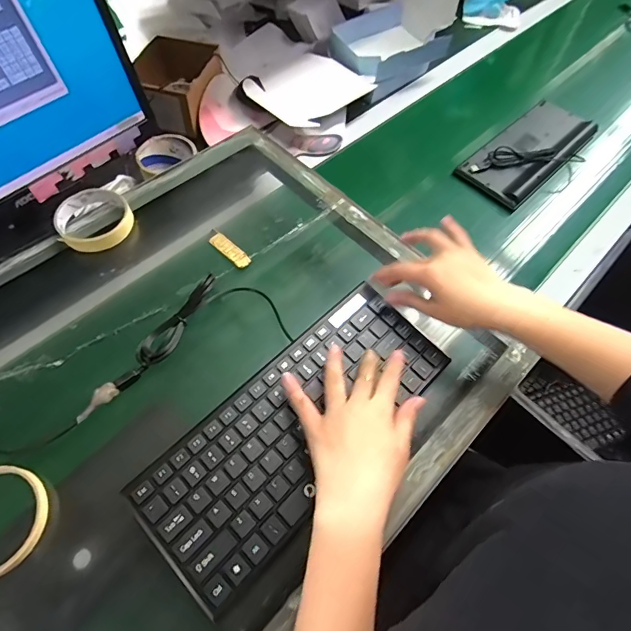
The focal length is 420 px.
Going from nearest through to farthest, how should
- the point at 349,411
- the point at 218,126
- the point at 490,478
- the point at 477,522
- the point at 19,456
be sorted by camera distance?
the point at 477,522, the point at 349,411, the point at 19,456, the point at 490,478, the point at 218,126

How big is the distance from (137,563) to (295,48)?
930mm

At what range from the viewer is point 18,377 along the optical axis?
41.4cm

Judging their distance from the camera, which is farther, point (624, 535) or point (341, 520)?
point (341, 520)

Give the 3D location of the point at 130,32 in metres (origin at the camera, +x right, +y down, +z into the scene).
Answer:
(-0.367, -0.561, 0.810)

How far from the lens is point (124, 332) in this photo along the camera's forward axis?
445 millimetres

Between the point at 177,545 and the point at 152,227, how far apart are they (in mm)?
379

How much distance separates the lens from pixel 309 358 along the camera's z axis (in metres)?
0.41

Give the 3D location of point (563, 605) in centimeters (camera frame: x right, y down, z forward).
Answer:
(11.9, 13.9, 20.7)

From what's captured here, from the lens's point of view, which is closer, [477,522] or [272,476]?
[477,522]

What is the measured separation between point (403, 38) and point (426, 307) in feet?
2.24

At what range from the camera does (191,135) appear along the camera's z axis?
2.337 ft

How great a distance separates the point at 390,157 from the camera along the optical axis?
1.28 m

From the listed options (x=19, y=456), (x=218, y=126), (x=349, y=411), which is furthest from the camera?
(x=218, y=126)

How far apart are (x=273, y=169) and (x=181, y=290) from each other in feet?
0.78

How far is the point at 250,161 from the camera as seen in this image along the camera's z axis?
601 mm

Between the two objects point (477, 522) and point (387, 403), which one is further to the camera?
point (387, 403)

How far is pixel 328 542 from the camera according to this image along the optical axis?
30.1 centimetres

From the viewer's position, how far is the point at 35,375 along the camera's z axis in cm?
41.8

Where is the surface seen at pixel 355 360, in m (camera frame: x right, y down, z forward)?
(0.040, 0.044, 0.420)

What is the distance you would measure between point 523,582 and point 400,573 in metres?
0.23

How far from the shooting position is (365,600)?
11.33 inches

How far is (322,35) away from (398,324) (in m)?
0.69
